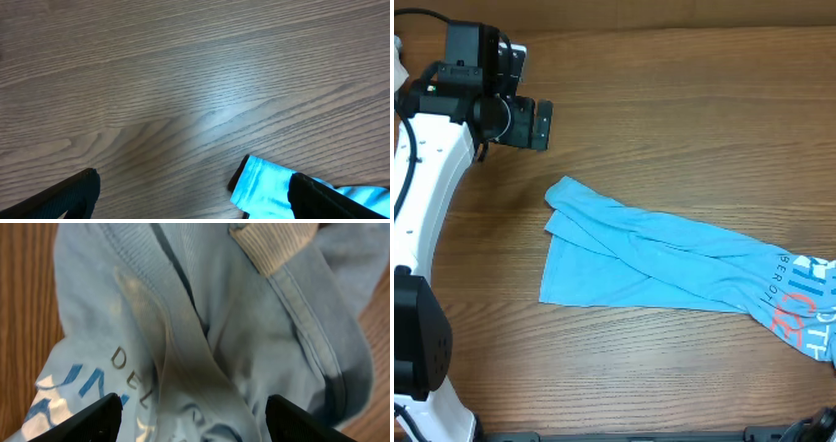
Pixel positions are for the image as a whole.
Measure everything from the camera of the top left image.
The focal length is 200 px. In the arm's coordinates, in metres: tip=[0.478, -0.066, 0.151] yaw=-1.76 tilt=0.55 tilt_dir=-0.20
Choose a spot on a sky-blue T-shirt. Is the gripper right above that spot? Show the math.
Sky-blue T-shirt: pixel (262, 188)
Going straight down, the gripper lands at: (193, 149)
Gap right in the image ≈ 0.079 m
Gap up in the image ≈ -0.043 m
Image right, in the arm's axes = (cos(yaw), sin(yaw)) = (cos(-1.76), sin(-1.76)) = (-0.188, -0.982)
Image up, in the arm's axes = (-sin(yaw), cos(yaw)) = (0.982, -0.188)
Move = gap right * image right + gap up * image up = 0.079 * (-0.188, -0.982) + (-0.043) * (0.982, -0.188) = (-0.057, -0.069) m
New position = tip + move = (0.478, -0.066) + (-0.057, -0.069) = (0.421, -0.135) m
Distance to move = sqrt((-0.057)^2 + (-0.069)^2) = 0.089 m
Lined up (within 0.02 m)? 0.089 >= 0.02, so no
